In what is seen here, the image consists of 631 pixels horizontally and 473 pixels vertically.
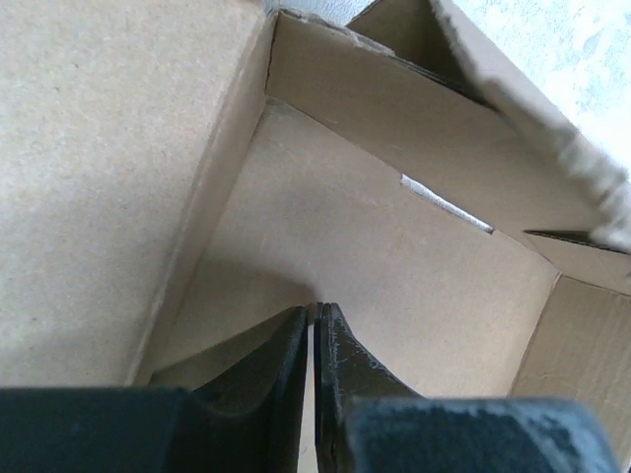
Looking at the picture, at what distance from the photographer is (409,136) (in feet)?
0.40

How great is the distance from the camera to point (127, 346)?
11.8cm

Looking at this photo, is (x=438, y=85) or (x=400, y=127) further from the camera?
(x=400, y=127)

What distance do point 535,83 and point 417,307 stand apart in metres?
0.12

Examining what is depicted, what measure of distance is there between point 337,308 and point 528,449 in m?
0.11

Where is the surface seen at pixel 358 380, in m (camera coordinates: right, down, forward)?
(0.008, 0.028, 0.081)

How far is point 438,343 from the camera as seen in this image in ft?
0.61

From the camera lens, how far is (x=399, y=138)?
0.412 feet

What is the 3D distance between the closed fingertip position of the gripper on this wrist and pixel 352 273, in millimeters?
20

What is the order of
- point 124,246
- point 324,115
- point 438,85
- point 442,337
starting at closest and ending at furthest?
point 438,85 → point 124,246 → point 324,115 → point 442,337

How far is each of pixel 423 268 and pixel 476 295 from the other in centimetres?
3.7

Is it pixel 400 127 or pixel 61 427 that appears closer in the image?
pixel 61 427

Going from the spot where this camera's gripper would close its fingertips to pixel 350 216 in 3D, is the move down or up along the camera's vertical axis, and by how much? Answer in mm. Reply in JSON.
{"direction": "up", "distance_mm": 33}

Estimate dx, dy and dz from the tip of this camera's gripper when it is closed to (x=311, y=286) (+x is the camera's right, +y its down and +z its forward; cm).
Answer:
(-0.2, -0.8, 0.3)

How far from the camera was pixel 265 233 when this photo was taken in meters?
0.14

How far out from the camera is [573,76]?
0.657ft

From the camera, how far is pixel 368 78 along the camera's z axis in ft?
0.33

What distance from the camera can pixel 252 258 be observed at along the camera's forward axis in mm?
140

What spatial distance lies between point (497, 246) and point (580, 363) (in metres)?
0.07

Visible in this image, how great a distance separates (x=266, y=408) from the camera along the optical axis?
0.06 metres

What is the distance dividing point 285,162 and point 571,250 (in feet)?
0.40

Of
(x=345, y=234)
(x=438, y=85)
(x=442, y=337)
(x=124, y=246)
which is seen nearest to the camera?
(x=438, y=85)

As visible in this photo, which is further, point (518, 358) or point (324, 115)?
point (518, 358)

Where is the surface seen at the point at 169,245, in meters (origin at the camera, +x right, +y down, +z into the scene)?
(-0.039, 0.002, 0.115)

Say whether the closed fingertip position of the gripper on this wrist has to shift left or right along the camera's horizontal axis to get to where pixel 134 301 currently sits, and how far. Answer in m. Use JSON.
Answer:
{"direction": "left", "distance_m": 0.049}

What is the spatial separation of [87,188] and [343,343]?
72 mm

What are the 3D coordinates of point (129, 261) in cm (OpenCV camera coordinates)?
(-4.8, 0.7, 11.2)
